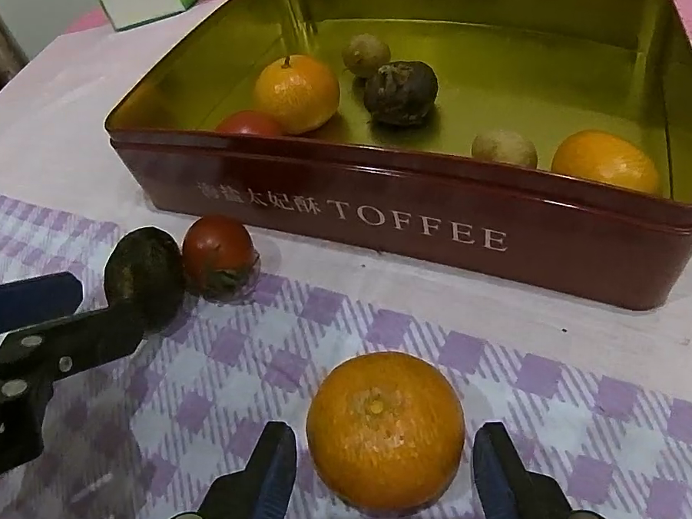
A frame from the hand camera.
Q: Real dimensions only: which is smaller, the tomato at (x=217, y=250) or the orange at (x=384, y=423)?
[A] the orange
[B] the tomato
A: B
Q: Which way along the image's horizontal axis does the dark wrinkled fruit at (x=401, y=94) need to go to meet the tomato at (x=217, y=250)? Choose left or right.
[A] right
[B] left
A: B
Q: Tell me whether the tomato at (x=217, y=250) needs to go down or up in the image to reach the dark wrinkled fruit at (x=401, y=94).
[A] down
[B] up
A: B
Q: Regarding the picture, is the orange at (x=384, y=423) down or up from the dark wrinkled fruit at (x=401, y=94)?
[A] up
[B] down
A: B
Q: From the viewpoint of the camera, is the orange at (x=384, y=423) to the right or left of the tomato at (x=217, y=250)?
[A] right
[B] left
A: A
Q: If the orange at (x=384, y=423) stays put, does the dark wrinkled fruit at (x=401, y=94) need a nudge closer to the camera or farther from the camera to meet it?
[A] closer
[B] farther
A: A
